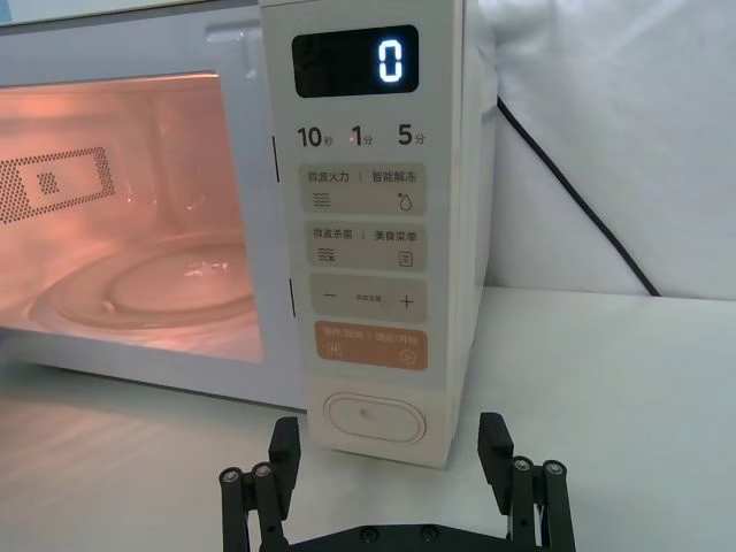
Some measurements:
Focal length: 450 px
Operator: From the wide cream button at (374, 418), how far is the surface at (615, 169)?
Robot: Going straight from the wide cream button at (374, 418) to the surface at (615, 169) covers 346 millimetres.
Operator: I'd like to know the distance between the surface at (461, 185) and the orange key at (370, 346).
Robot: The distance separating the surface at (461, 185) and the orange key at (370, 346) is roughly 91 millimetres.
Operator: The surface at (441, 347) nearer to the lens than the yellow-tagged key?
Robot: I'd need a view that shows the yellow-tagged key, and this one doesn't.
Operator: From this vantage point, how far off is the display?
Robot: The z-distance from the camera to the display is 176 millimetres.
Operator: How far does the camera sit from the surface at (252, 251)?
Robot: The camera is separated from the surface at (252, 251) by 231 millimetres.
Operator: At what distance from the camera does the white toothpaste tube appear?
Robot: There isn't a white toothpaste tube in this view.
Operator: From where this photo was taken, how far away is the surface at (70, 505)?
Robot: Along the camera's viewing axis, the surface at (70, 505) is 257 millimetres out.
